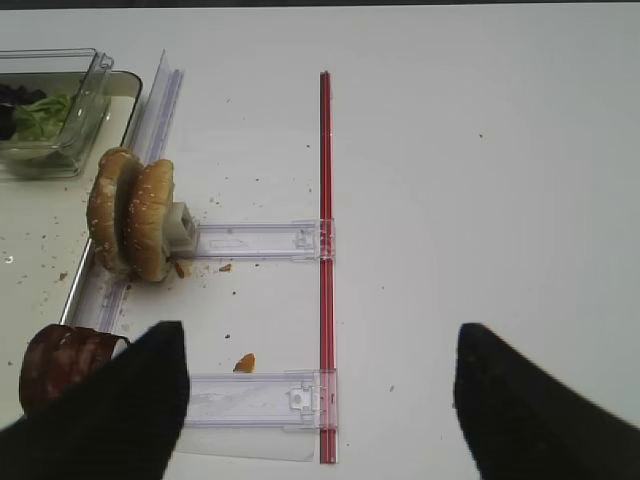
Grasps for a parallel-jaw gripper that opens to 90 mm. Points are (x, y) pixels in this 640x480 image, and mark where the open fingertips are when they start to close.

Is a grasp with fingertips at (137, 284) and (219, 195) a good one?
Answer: No

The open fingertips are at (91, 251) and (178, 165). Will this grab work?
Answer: Yes

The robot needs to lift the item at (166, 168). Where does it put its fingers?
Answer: [[84, 205], [190, 203]]

